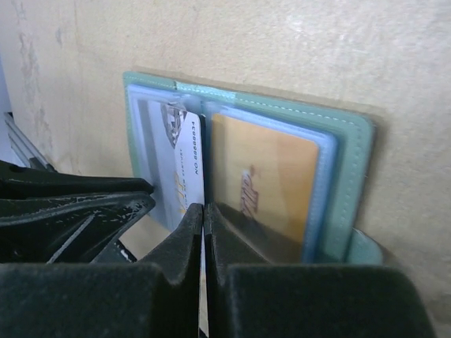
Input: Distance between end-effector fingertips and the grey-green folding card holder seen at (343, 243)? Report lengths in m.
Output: 0.064 meters
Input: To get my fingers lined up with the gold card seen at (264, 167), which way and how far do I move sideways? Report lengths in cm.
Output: right 2.6 centimeters
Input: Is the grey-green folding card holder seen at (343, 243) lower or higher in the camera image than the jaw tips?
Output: lower
